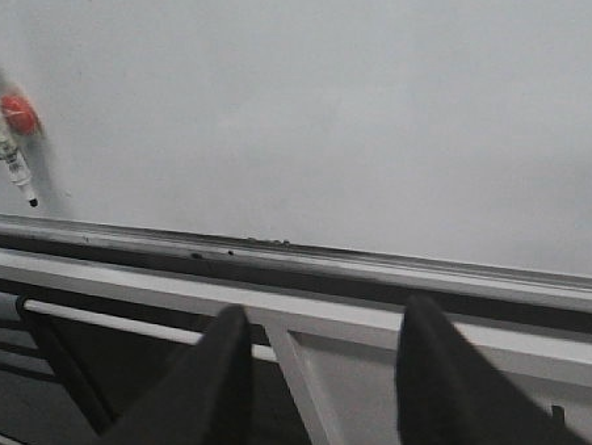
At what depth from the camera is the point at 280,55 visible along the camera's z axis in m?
0.30

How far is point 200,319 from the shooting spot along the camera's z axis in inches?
19.95

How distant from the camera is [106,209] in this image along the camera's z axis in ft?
1.51

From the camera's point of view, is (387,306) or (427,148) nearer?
(427,148)

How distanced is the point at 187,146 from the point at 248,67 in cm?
7.8

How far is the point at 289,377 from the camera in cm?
48.1

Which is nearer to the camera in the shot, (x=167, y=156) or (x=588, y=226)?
(x=588, y=226)

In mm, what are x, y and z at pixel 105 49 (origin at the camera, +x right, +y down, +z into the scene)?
(-106, -97, 359)

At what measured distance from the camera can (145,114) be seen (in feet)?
1.24

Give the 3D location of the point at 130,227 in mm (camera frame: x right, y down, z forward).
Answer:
(-117, 3, 463)

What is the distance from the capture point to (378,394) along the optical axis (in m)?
0.46

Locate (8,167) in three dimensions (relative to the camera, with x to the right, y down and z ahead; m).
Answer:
(-0.198, -0.039, 0.456)

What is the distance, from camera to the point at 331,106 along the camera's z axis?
0.31 m

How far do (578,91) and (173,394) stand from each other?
0.719 feet

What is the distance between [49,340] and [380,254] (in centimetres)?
42.5

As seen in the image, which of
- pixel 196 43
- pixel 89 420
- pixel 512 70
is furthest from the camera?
pixel 89 420

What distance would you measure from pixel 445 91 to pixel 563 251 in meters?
0.10

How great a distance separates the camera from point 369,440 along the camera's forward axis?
0.50 meters

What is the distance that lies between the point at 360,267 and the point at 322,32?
0.14 metres

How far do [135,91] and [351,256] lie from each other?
0.511 ft

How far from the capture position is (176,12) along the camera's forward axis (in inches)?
12.54

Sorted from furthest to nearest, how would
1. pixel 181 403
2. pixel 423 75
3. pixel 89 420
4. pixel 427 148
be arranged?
1. pixel 89 420
2. pixel 427 148
3. pixel 423 75
4. pixel 181 403

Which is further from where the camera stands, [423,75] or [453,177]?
[453,177]
